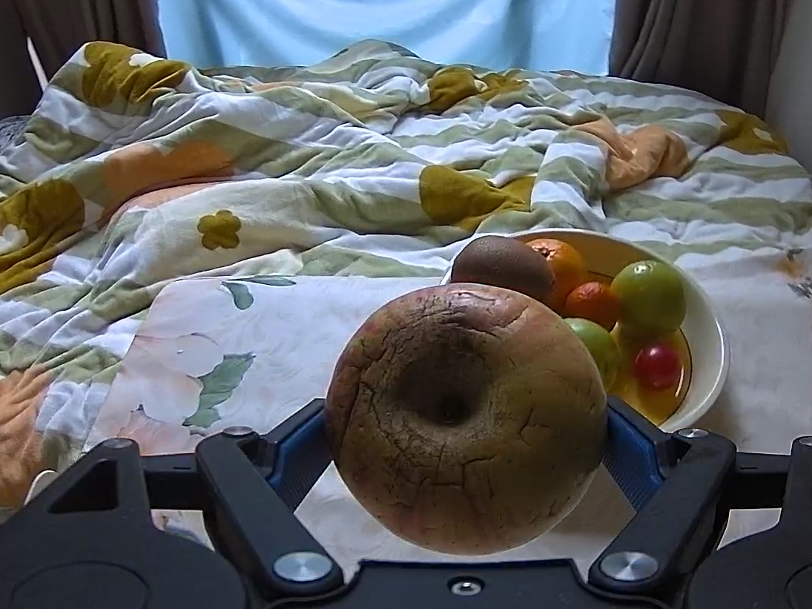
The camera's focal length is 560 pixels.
A time-of-flight sensor at the camera times light round trips. Which gives the shorter round trip: the kiwi or the wrinkled yellow-red apple?
Answer:
the wrinkled yellow-red apple
Towing the kiwi and the wrinkled yellow-red apple away from the lens together, is the kiwi the trailing one?
Answer:
no
